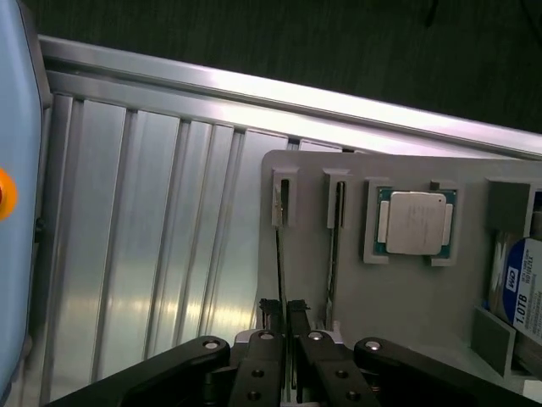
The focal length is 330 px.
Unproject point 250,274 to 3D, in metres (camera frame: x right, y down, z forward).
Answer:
(-0.015, 0.050, 0.249)

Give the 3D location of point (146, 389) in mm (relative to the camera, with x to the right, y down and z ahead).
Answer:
(-30, 44, 80)

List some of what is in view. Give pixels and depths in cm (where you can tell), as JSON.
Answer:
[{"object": "square silver CPU", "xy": [415, 222], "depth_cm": 22.4}, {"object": "grey holder", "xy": [406, 297], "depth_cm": 24.3}, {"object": "ram", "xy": [279, 250]}]

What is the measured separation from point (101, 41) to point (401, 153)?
112.0 cm

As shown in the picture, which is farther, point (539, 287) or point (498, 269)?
point (498, 269)

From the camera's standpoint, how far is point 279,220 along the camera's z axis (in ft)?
0.715

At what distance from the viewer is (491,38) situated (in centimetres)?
103.9

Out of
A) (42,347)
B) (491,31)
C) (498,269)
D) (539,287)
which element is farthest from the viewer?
(491,31)

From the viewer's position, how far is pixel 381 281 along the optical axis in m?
0.242

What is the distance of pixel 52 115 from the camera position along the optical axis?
0.784 ft

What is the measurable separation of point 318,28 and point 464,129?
0.940 metres

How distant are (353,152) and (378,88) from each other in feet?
3.002

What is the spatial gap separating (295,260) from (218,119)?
0.115 m

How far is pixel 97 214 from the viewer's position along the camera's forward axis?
0.248m

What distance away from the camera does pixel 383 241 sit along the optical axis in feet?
0.746

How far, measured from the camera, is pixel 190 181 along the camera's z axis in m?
0.244

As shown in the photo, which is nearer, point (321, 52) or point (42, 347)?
point (42, 347)

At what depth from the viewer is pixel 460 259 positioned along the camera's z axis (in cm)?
23.9
